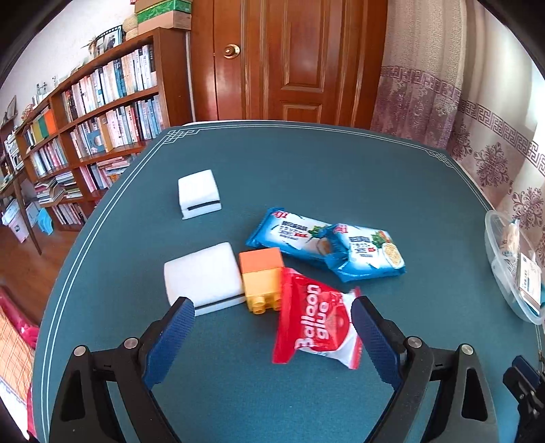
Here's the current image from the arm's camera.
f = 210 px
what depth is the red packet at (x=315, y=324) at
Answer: ~13 cm.
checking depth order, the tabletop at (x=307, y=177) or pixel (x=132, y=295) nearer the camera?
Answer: Pixel (x=132, y=295).
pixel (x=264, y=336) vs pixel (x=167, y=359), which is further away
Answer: Pixel (x=264, y=336).
